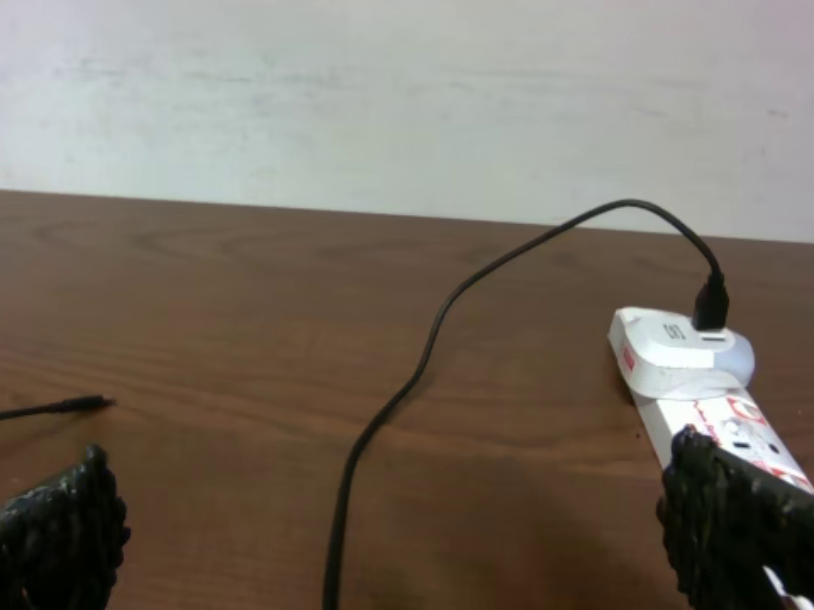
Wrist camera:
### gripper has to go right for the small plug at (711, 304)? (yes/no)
Yes

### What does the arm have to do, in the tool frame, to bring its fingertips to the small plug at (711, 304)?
Right: 19.8 cm, down: 6.6 cm and forward: 22.8 cm

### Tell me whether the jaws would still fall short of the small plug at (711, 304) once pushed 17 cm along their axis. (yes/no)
Yes

